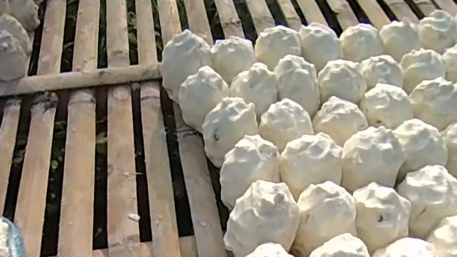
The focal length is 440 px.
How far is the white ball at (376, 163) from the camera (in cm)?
61.0
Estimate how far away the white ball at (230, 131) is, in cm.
67.2
